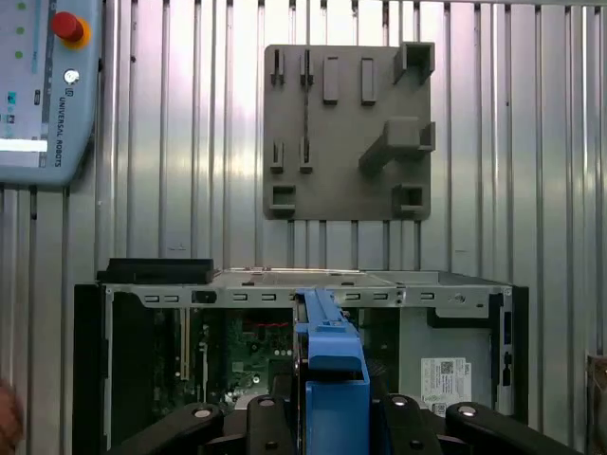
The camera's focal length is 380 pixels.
1. Where along the depth axis is the grey metal box at [417, 335], counting from the camera?
approx. 12.3 inches
2. Depth to the pale grey control pendant at [42, 94], please.
approx. 17.1 inches
3. What depth does the camera see the point at [503, 171] at?
approx. 18.9 inches
4. What's the z-distance of the point at [44, 120] from the camera?
approx. 17.1 inches
5. Taking the point at [132, 262] as the reference, how far behind it is the point at [89, 230] in depth?
approx. 5.5 inches
